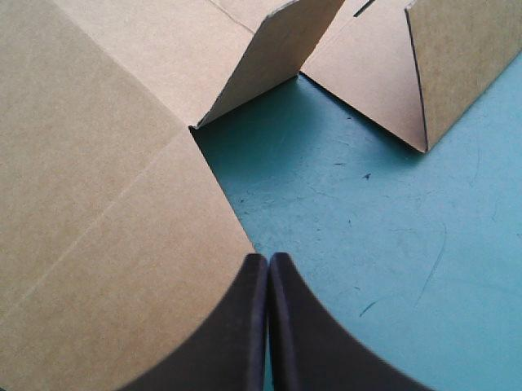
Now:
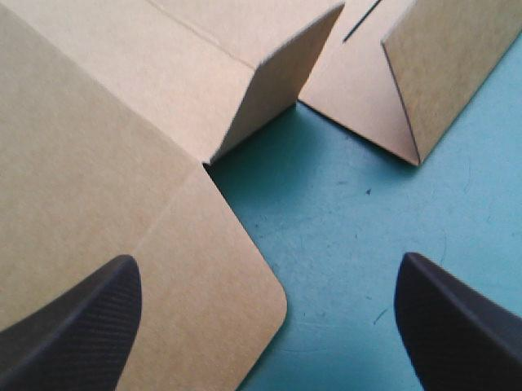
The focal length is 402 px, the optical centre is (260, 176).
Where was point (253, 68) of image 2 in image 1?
[254, 31]
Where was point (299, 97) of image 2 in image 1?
[302, 69]
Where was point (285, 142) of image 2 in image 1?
[281, 116]
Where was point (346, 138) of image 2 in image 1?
[348, 117]
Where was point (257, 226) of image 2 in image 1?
[243, 201]
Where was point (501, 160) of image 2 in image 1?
[512, 155]
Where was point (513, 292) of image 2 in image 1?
[513, 297]
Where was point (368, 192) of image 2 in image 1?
[366, 177]
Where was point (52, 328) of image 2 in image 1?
on the gripper
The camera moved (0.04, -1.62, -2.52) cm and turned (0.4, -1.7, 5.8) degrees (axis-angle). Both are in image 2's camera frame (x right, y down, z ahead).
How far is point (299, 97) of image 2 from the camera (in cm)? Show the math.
Match in image 1: (302, 69)
Lens distortion: small
Corrected for the turn = (302, 69) rotated by (-0.4, 1.7, -5.8) degrees = (303, 67)
Shift in y = 67 - 97 = -30 px
Pixels from centre = 67 - 176 = -109 px
Depth = (focal length * move down - pixels from centre * move ahead) / shift = (402 * (-1.62) - (-109) * (-2.52)) / (-30) = (-651.24 - 274.68) / (-30) = -925.92 / (-30) = 30.9 cm
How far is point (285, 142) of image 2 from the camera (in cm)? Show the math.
Match in image 1: (281, 116)
Lens distortion: small
Corrected for the turn = (281, 116) rotated by (-0.4, 1.7, -5.8) degrees = (287, 116)
Shift in y = 116 - 142 = -26 px
Pixels from centre = 116 - 176 = -60 px
Depth = (focal length * move down - pixels from centre * move ahead) / shift = (402 * (-1.62) - (-60) * (-2.52)) / (-26) = (-651.24 - 151.2) / (-26) = -802.44 / (-26) = 30.9 cm
